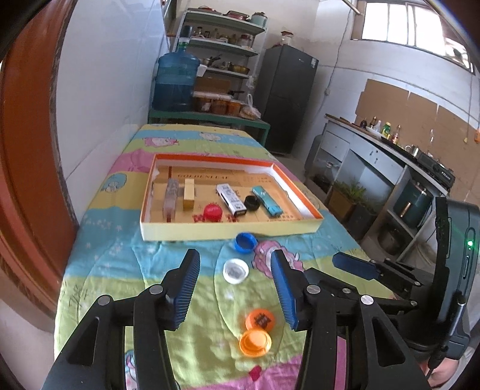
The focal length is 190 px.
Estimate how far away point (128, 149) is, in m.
0.450
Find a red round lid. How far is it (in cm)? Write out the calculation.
Position in the image: (212, 211)
Opposite edges: (203, 212), (222, 212)
Size in the image = 222 - 203 = 19 px
Physical size ≈ 3.0 cm
Distance = focal length * physical size / size in the image = 190 * 3.0 / 19 = 30.0 cm
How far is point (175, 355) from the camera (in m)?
0.123
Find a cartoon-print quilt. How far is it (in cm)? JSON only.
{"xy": [110, 260], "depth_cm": 18.3}
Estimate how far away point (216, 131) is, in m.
0.760
